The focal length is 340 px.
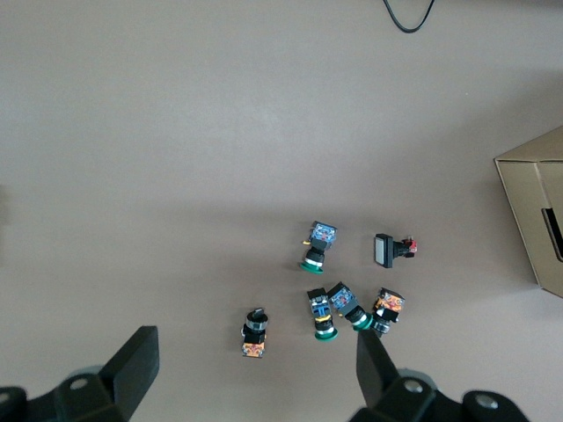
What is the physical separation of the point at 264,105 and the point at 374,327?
1.292ft

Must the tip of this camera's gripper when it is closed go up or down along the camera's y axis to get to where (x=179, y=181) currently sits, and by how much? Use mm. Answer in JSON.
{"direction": "up", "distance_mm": 108}

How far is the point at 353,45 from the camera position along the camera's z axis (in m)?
0.513

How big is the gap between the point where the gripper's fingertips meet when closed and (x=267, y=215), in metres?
0.385

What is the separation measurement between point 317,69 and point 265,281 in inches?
13.52

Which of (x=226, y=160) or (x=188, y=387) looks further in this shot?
(x=188, y=387)

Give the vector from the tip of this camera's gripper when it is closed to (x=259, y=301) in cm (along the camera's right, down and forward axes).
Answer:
(-3.0, 8.9, 40.0)

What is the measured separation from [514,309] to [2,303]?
85.8 cm

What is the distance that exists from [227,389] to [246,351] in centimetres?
9.7

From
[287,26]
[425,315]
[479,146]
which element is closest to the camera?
[287,26]

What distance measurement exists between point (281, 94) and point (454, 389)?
1.933ft

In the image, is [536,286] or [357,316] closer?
[357,316]

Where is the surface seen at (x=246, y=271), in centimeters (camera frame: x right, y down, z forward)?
(-6.0, 9.6, 55.6)

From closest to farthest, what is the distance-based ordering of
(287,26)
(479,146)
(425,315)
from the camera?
1. (287,26)
2. (479,146)
3. (425,315)

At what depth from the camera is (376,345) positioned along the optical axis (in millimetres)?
129

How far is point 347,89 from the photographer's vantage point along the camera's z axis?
0.522 m

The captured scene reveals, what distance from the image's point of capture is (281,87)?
1.698 ft

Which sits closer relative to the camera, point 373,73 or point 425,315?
point 373,73

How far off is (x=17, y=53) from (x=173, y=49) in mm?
227

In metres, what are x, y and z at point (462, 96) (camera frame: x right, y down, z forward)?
(0.280, -0.183, 0.530)

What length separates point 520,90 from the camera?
532 millimetres

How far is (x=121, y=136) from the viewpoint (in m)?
0.518

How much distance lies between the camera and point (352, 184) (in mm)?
543

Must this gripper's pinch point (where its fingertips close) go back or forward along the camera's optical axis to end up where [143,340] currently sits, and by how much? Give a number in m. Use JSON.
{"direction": "back", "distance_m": 0.029}

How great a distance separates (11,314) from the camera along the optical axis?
550 millimetres

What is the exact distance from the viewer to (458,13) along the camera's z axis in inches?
20.20

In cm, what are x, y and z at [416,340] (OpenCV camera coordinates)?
(23.0, 22.2, 58.5)
